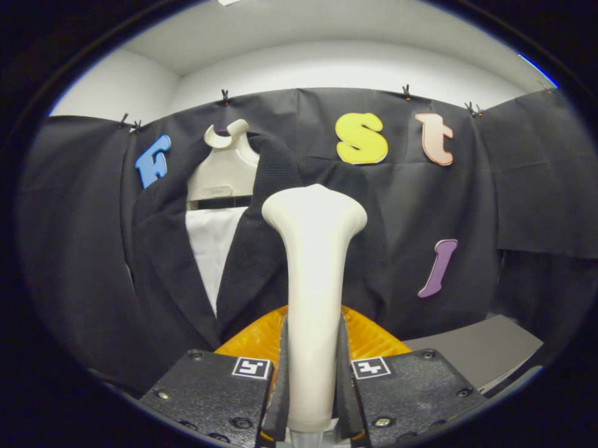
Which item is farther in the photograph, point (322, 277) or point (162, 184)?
point (162, 184)

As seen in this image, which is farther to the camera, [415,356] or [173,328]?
[173,328]

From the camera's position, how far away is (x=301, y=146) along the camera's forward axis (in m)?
0.685

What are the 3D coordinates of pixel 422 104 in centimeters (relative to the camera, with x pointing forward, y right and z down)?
(60.3, 53.1, -62.1)

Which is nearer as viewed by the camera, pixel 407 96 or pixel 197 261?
pixel 197 261

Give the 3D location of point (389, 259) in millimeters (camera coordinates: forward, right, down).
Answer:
(231, 113, 52)

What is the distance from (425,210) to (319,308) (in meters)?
0.714

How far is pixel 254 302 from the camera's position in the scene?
0.686 feet

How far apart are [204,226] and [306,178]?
0.479ft

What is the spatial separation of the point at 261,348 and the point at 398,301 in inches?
31.09

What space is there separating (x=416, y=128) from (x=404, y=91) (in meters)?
0.249

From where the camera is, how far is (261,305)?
0.695 feet

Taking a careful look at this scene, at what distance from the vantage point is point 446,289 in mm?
675

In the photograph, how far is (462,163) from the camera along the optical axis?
1.969 ft

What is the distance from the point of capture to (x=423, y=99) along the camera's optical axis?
0.594m

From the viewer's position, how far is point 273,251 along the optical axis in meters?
0.211

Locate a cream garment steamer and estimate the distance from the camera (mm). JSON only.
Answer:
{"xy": [314, 274], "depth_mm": 119}

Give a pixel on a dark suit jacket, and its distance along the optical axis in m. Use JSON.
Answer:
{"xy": [174, 267], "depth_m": 0.224}

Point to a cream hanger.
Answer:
(223, 165)

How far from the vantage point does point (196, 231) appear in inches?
9.40
